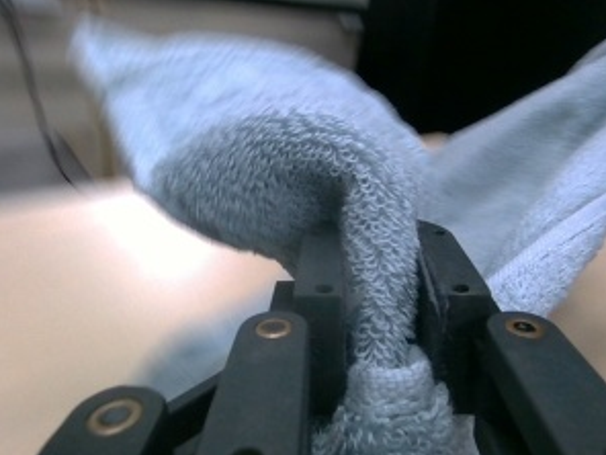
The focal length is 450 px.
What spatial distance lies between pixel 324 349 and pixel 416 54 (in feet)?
4.740

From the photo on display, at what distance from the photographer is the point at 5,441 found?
25.0 centimetres

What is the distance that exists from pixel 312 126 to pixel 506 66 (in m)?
1.269

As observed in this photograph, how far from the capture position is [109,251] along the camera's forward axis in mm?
384

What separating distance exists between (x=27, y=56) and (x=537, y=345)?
1.405 meters

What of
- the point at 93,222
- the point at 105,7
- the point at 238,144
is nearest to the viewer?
the point at 238,144

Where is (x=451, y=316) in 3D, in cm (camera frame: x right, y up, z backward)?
(2.7, -1.6, -7.8)

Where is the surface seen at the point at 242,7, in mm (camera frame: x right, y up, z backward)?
(-197, 728, -1485)

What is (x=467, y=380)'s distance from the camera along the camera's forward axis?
7.9 centimetres

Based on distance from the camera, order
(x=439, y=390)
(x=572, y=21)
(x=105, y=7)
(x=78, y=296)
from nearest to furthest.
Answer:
(x=439, y=390) < (x=78, y=296) < (x=572, y=21) < (x=105, y=7)

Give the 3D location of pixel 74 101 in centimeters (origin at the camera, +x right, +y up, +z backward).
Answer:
(-65.4, 36.2, -132.1)

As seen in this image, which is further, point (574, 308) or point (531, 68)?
point (531, 68)

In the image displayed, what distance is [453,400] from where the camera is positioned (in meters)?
0.080

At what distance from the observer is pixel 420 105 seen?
1.412 meters

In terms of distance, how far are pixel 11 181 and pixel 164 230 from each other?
45.47 inches

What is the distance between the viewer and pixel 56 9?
1.166m

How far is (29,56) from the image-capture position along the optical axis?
118.0 cm

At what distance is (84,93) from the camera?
1.331 m

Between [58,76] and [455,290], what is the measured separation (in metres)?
1.424

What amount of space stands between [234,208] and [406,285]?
0.052 meters

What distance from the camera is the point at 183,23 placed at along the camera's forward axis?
1399mm

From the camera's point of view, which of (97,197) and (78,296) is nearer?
(78,296)

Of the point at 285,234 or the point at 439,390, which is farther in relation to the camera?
the point at 285,234
